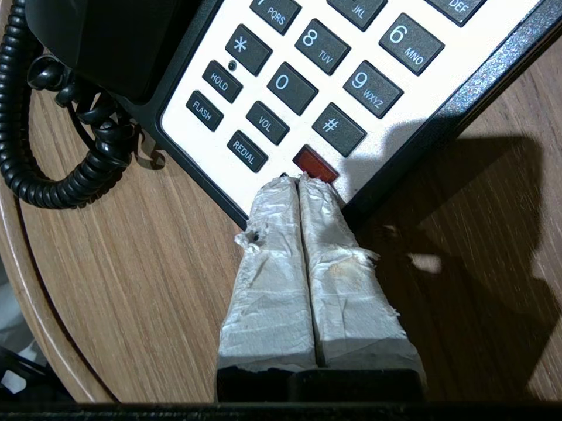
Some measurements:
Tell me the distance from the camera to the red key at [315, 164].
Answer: about 0.125 meters
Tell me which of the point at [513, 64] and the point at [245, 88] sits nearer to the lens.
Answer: the point at [513, 64]
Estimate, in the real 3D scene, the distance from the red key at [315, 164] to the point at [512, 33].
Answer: about 0.062 meters
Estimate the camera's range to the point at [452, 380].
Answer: about 0.159 meters
